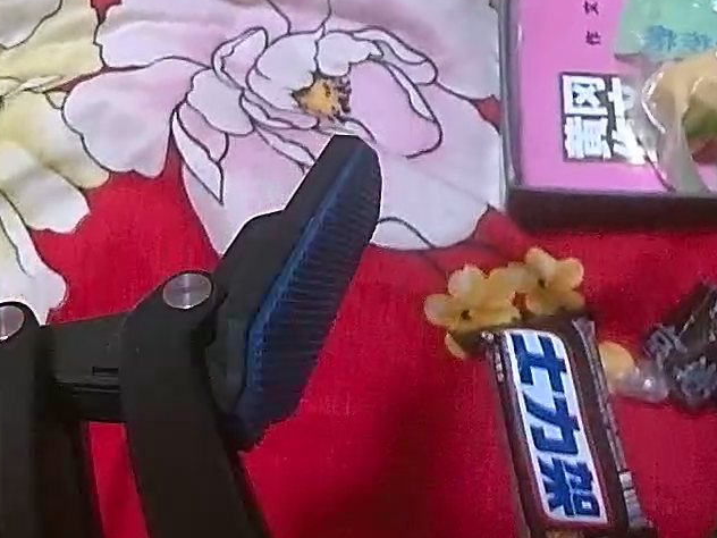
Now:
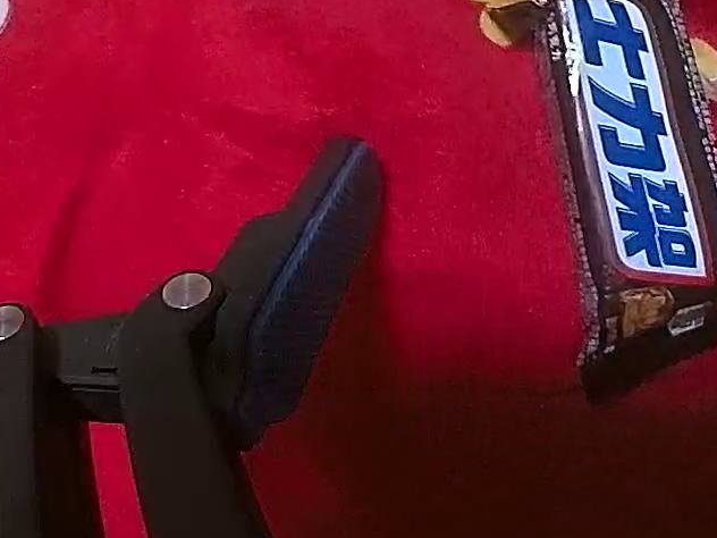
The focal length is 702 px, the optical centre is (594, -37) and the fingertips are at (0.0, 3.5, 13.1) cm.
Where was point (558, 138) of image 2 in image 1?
[501, 430]
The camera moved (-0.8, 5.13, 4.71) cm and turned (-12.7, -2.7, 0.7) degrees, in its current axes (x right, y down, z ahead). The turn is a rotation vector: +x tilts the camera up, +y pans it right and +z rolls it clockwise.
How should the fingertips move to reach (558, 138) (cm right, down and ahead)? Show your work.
In image 1: (501, 430)
Lens distortion: too large to triangulate
Estimated depth ≈ 12.5 cm
Right of the camera = (x - centre x) * depth / focal length = (558 - 594) * 12.5 / 702 = -0.6 cm
Down from the camera = (y - centre y) * depth / focal length = (138 - (-37)) * 12.5 / 702 = 3.1 cm
Offset = (right, down, depth) - fingertips = (-0.6, 3.1, 12.5) - (0.0, 3.5, 13.1) = (-0.6, -0.4, -0.6) cm
Between the fingers? yes
